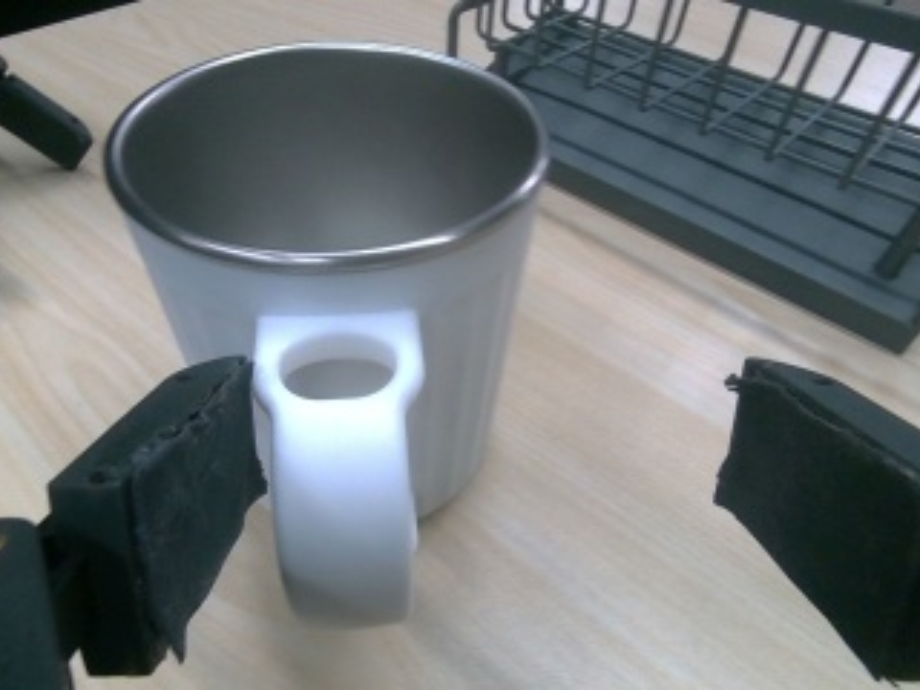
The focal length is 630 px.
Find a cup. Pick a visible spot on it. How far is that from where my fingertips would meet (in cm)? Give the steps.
Where the fingertips would meet: at (482, 381), depth: about 11.2 cm
Cup: at (326, 165), depth: about 17.8 cm
Forward = object depth - fingertip depth = 17.8 - 11.2 = 6.6 cm
Right of the fingertips: about -3.9 cm
Down from the fingertips: about -5.8 cm
Straight-line distance = sqrt(forward^2 + right^2 + down^2) = sqrt(6.6^2 + (-3.9)^2 + (-5.8)^2) = 9.6 cm
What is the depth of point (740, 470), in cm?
9.4
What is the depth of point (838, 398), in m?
0.08
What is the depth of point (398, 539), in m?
0.10
